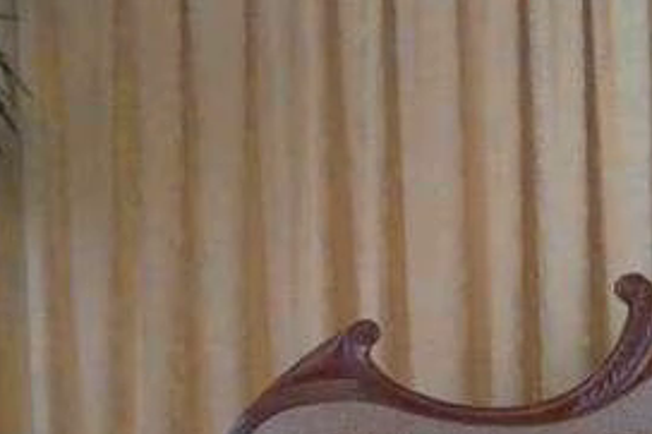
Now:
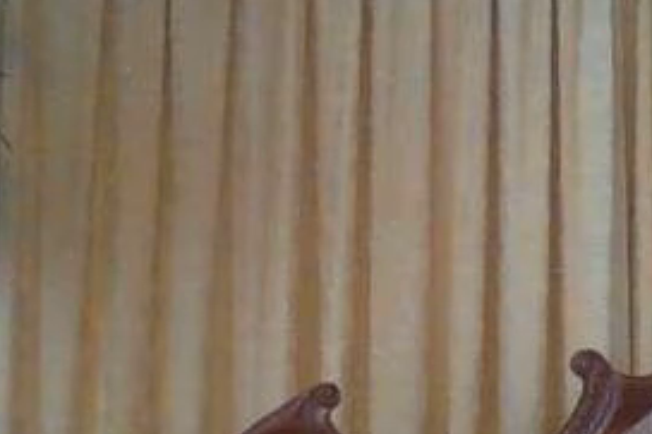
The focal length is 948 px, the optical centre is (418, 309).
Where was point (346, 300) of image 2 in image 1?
[380, 235]
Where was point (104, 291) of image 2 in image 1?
[135, 237]
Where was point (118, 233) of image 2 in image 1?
[145, 177]
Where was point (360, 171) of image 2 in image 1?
[388, 100]
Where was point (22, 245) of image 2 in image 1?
[50, 194]
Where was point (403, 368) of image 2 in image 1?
[442, 300]
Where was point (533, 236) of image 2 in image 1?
[569, 158]
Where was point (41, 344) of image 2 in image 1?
[76, 293]
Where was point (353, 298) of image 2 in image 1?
[387, 232]
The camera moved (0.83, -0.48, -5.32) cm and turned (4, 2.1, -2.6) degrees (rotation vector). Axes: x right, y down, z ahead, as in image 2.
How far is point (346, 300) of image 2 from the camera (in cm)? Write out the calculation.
Match in image 1: (380, 235)
Lens distortion: small
With the camera's turn undone = (380, 235) rotated by (-4, -2.1, 2.6) degrees = (347, 299)
Parallax in x = 347 - 346 = 1 px, too small to triangulate
Depth ≈ 248.9 cm
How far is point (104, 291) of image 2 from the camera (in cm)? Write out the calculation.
Match in image 1: (135, 237)
Lens distortion: small
With the camera's turn undone = (135, 237) rotated by (-4, -2.1, 2.6) degrees = (100, 289)
Parallax in x = 100 - 104 = -4 px, too small to triangulate
Depth ≈ 245.7 cm
